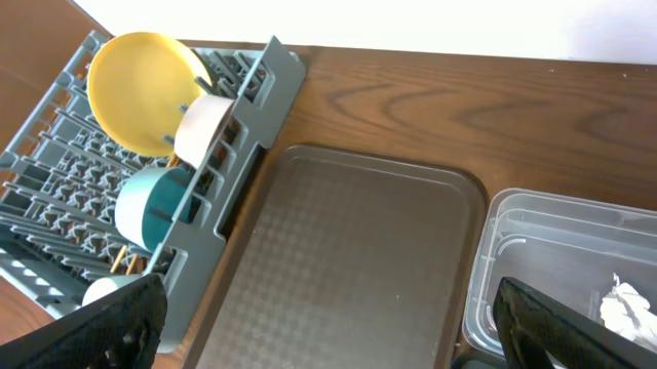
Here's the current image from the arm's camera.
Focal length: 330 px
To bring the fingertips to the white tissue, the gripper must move 261 mm to the right, 153 mm down and 143 mm forward.
